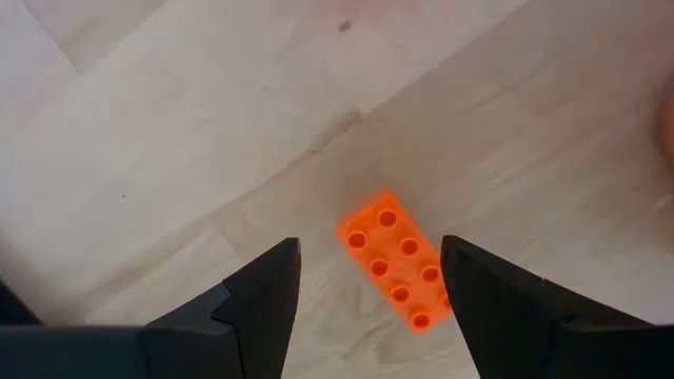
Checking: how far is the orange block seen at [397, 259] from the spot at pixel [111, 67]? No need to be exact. roughly 16 cm
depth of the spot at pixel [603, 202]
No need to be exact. roughly 16 cm
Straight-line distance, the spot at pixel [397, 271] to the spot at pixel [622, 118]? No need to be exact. roughly 12 cm
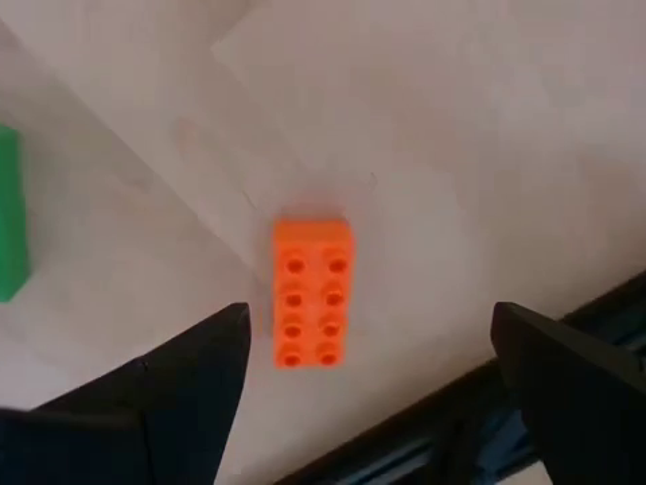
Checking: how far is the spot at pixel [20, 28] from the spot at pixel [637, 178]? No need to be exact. roughly 25 cm
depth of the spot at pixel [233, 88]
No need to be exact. roughly 16 cm
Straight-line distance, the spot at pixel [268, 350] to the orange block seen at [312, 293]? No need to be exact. roughly 6 cm
